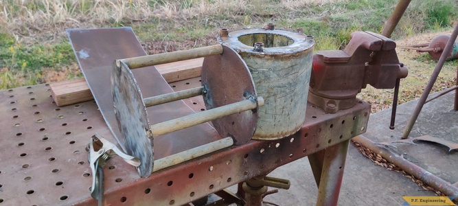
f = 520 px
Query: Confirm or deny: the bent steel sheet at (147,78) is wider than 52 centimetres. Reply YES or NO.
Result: NO
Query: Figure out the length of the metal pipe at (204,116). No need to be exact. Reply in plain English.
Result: Roughly 28 centimetres at its longest.
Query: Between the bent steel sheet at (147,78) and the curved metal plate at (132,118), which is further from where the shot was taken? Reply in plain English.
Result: That's the bent steel sheet.
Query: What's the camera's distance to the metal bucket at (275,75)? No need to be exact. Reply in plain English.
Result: It's about 140 centimetres away.
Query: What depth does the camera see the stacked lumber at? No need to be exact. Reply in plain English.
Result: It's roughly 172 centimetres from the lens.
